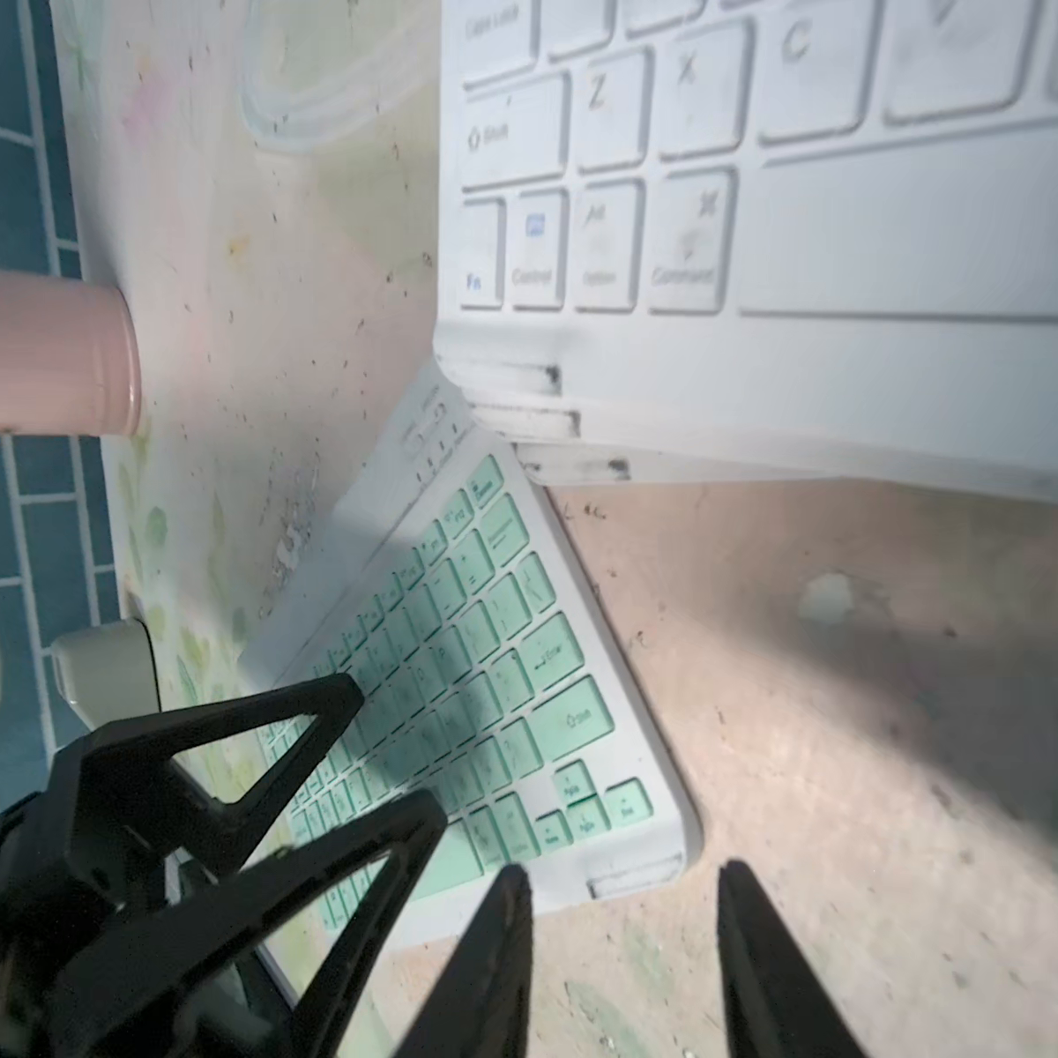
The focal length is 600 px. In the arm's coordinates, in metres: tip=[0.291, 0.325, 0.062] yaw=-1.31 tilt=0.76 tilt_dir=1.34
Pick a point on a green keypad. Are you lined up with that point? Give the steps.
Green keypad: pixel (574, 718)
Spot straight below the gripper: (752, 771)
Error right in the image ≈ -0.051 m
Error up in the image ≈ -0.001 m
Image right, in the arm's axes = (cos(yaw), sin(yaw)) = (cos(-1.31), sin(-1.31)) = (0.258, -0.966)
Image up, in the arm's axes = (-sin(yaw), cos(yaw)) = (0.966, 0.258)
Move = error right × image right + error up × image up = -0.051 × (0.258, -0.966) + (-0.001) × (0.966, 0.258) = (-0.014, 0.049) m
New position = tip + move = (0.291, 0.325) + (-0.014, 0.049) = (0.277, 0.374) m
Distance to move = √((-0.014)² + 0.049²) = 0.051 m
Lined up (within 0.02 m)? 0.051 ≥ 0.02, so no
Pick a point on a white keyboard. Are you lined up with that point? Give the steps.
White keyboard: pixel (1020, 248)
Spot straight below the gripper: (752, 771)
Error right in the image ≈ 0.045 m
Error up in the image ≈ 0.087 m
Image right, in the arm's axes = (cos(yaw), sin(yaw)) = (cos(-1.31), sin(-1.31)) = (0.258, -0.966)
Image up, in the arm's axes = (-sin(yaw), cos(yaw)) = (0.966, 0.258)
Move = error right × image right + error up × image up = 0.045 × (0.258, -0.966) + 0.087 × (0.966, 0.258) = (0.096, -0.021) m
New position = tip + move = (0.291, 0.325) + (0.096, -0.021) = (0.387, 0.304) m
Distance to move = √(0.096² + (-0.021)²) = 0.098 m
Lined up (within 0.02 m)? 0.098 ≥ 0.02, so no
